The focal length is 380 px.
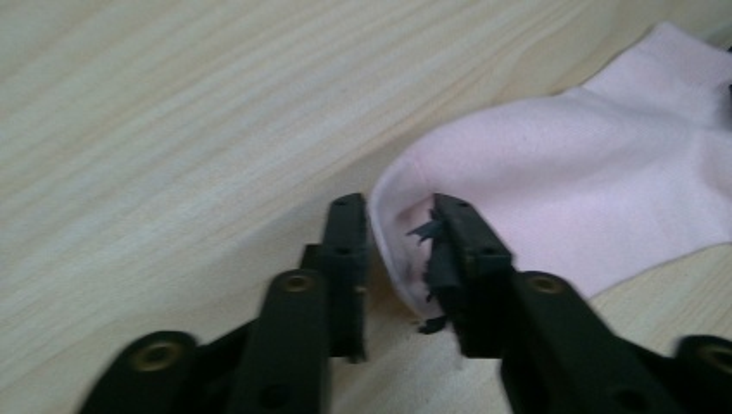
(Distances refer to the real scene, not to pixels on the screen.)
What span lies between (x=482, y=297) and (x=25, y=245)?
124 millimetres

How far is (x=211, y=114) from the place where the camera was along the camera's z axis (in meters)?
0.12

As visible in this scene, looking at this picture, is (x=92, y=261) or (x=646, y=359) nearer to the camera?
(x=646, y=359)

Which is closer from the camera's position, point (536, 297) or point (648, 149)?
point (536, 297)

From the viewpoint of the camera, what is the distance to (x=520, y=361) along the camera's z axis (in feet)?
0.22

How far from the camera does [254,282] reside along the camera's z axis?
11.2cm

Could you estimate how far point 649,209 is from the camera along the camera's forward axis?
0.445 ft

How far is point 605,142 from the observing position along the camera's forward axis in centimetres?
11.5

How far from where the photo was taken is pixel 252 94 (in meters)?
0.13

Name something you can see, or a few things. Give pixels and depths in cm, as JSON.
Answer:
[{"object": "pink sock", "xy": [560, 181], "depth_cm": 11.4}, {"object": "wooden table", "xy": [173, 111], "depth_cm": 12.1}]

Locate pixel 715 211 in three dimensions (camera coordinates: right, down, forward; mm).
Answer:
(131, 1, 140)

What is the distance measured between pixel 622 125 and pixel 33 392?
0.610 feet

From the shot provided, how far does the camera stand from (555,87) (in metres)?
0.15

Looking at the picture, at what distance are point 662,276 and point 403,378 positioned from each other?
0.10 meters

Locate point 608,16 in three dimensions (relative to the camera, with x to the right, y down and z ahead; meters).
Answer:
(0.104, -0.082, 0.160)

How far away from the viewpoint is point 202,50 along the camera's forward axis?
5.01 inches

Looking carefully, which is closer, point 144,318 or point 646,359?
point 646,359

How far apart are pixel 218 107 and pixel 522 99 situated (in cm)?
10.9
